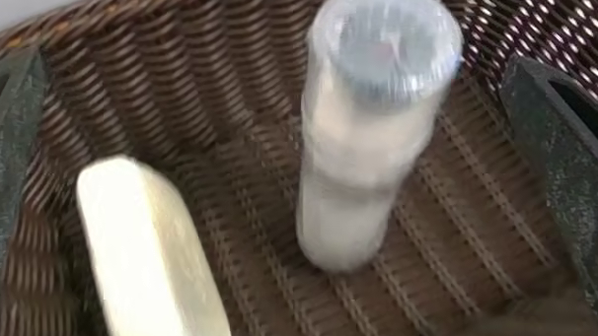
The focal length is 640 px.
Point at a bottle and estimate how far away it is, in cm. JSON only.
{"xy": [385, 33], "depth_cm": 16.7}
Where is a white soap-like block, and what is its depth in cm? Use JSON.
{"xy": [153, 275], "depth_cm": 23.3}
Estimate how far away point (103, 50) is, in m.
0.269
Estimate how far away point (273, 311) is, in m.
0.288
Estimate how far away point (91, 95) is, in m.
0.284
